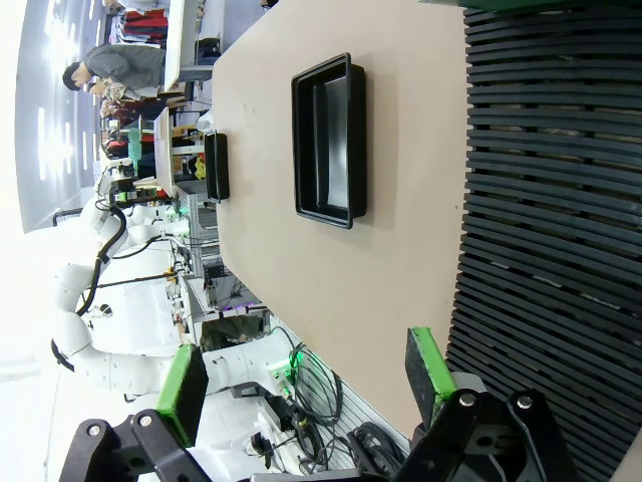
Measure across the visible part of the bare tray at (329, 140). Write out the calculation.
True size ≈ 19.3 cm
Opposite edges: (329, 59), (329, 223)
Apparent size = 223 - 59 = 164 px
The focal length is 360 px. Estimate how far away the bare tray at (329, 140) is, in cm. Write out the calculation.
Depth = focal length · true size / apparent size = 360 · 19.3 / 164 = 42.4 cm
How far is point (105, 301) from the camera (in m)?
2.381
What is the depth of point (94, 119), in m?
6.099
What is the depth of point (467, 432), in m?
0.078
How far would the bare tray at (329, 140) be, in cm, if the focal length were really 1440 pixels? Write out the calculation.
Depth = focal length · true size / apparent size = 1440 · 19.3 / 164 = 169.5 cm
